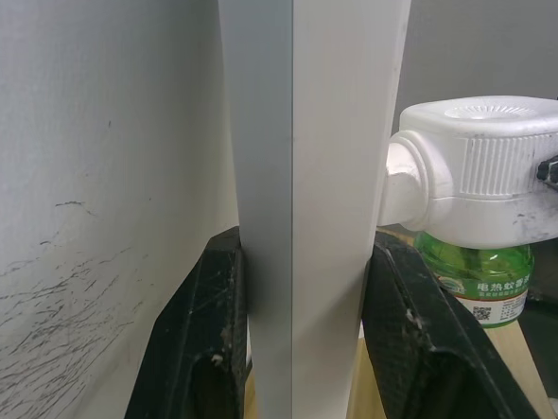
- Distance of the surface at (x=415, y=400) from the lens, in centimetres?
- 6.3 cm
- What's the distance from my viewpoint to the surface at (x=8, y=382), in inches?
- 3.1 in
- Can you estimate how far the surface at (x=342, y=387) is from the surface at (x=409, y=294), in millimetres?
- 49 mm
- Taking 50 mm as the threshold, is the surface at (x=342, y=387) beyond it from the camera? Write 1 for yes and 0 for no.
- 1
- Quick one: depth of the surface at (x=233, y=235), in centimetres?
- 8.7 cm
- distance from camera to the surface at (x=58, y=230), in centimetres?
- 8.3 cm
